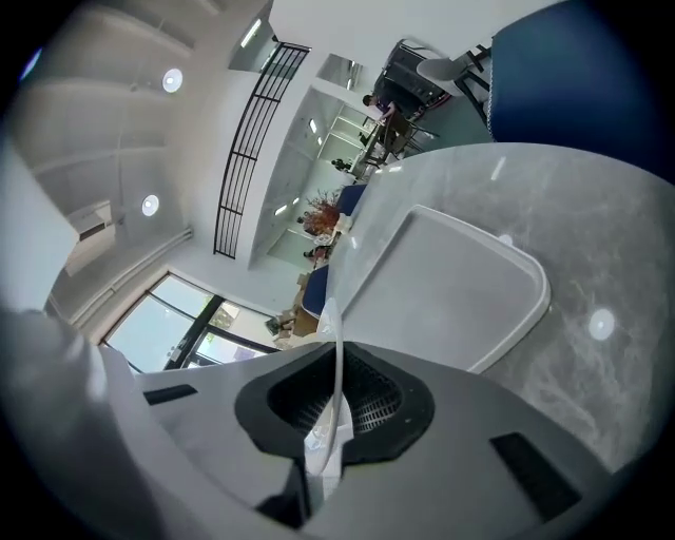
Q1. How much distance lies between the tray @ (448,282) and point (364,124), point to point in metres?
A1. roughly 6.15 m

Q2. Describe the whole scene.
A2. A tilted fisheye view shows a gripper over a shiny grey marble-look table with a pale, empty tray on it. Behind it is a bright, high-ceilinged white room with blue chairs, a black railing, glass doors and a few people in the distance.

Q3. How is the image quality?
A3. The view is brightly lit but strongly distorted by a fisheye lens, with dark corners and a blurry left edge.

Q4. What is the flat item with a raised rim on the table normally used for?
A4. Carrying or holding items

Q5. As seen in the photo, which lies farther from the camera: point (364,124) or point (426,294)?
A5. Point (364,124), it's more distant.

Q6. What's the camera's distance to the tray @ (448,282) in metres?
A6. The camera is 0.17 m from the tray @ (448,282).

